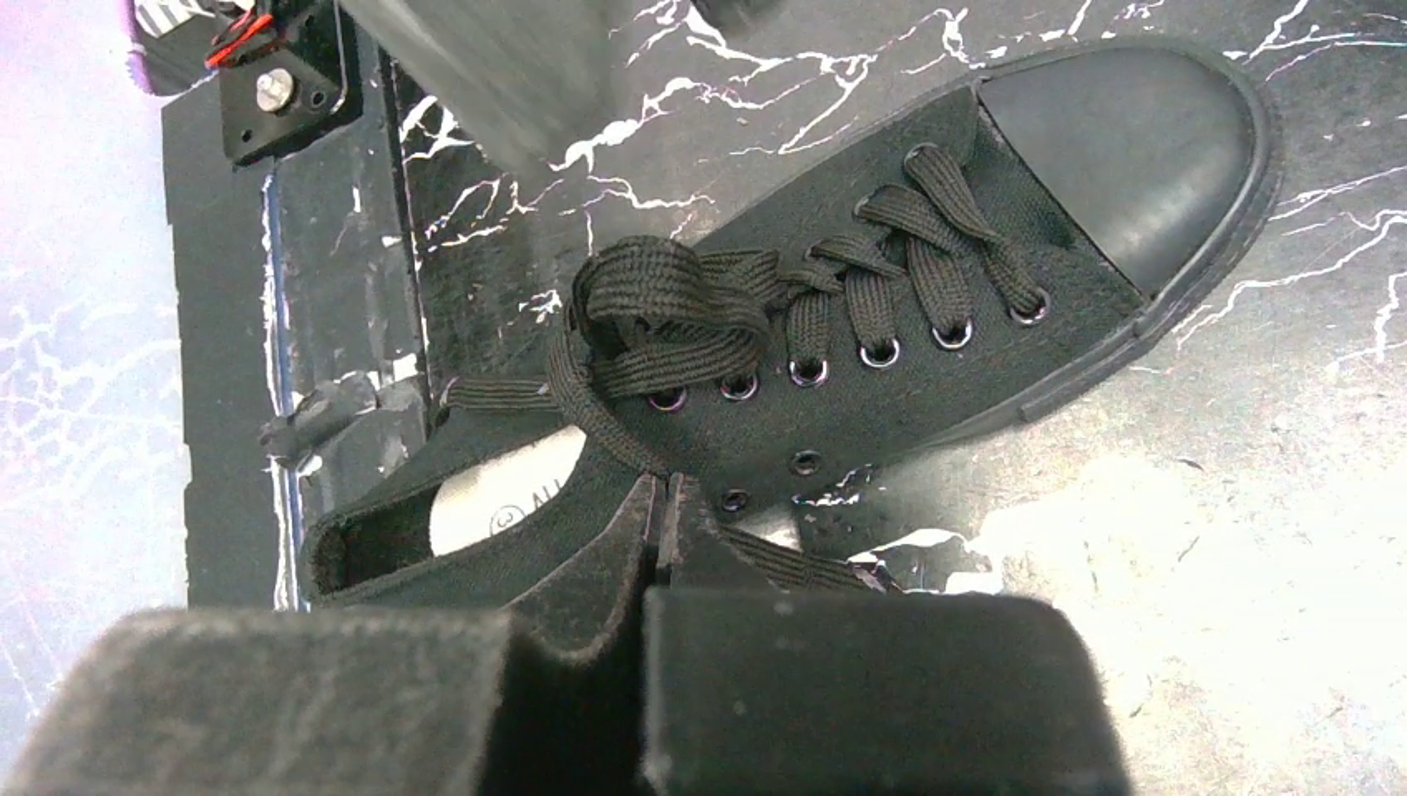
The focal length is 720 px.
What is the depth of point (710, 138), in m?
0.24
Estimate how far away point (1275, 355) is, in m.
0.18
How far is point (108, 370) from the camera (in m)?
0.32
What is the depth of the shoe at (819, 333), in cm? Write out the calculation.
Physical span ≈ 24.2 cm
Edges: (306, 578), (1275, 116)
Span in pixels = √((1275 - 306)² + (578 - 116)²) = 1074 px
Depth = focal length · physical span / span in pixels = 720 · 24.2 / 1074 = 16.2 cm
